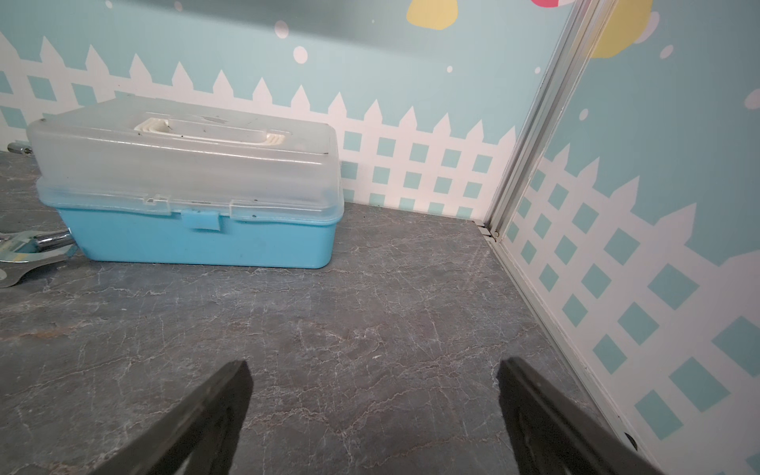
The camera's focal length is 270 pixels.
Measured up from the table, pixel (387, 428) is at 0.000 m.
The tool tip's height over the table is 0.127 m.
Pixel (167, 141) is 0.127 m above the table.
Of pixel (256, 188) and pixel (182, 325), pixel (182, 325) is lower.
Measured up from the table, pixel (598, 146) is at 0.173 m.
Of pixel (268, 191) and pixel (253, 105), pixel (268, 191) is lower.
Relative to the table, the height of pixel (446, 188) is 0.031 m.
